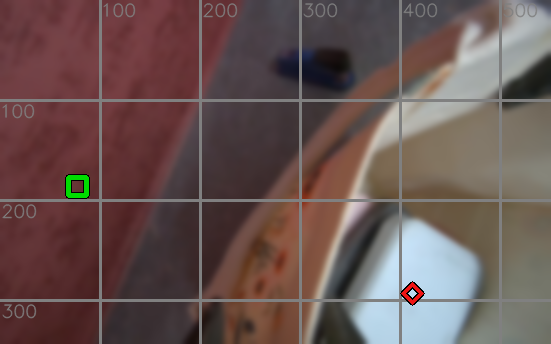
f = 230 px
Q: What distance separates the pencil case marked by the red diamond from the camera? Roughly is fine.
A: Around 19 centimetres.
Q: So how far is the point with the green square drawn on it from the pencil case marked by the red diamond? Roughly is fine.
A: They're about 46 centimetres apart.
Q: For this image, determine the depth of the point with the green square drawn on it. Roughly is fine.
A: Roughly 36 centimetres from the viewpoint.
